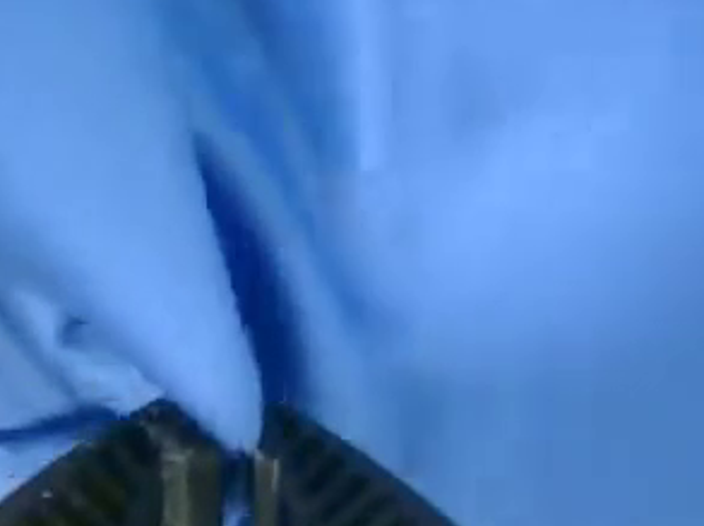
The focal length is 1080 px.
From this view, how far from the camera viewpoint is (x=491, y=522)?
174mm

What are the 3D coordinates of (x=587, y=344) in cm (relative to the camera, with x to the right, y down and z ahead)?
(3.5, 1.2, 16.4)

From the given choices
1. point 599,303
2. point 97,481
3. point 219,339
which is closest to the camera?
point 97,481

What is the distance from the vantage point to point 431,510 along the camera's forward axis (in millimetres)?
111

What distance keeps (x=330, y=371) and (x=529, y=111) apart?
46 millimetres

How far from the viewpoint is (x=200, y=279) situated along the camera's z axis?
0.450ft

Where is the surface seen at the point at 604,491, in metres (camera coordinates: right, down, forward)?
(0.040, 0.036, 0.174)

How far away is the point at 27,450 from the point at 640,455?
0.307 ft

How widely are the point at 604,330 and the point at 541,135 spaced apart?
0.03 meters

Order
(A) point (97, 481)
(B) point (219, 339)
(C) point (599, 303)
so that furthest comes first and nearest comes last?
(C) point (599, 303) > (B) point (219, 339) > (A) point (97, 481)

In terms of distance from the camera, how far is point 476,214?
6.06 inches

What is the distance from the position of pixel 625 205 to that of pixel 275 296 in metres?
0.05

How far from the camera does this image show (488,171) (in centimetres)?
15.2

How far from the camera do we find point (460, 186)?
5.98 inches

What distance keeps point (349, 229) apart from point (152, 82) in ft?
0.11

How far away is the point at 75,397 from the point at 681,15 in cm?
9.8

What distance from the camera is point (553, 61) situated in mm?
148

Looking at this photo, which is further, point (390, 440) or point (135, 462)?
point (390, 440)

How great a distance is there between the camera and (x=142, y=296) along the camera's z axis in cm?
13.5

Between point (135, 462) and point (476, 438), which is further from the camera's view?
point (476, 438)

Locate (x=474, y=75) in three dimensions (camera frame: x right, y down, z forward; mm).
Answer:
(17, -25, 147)

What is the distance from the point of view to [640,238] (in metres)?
0.16

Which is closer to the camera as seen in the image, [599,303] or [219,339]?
[219,339]
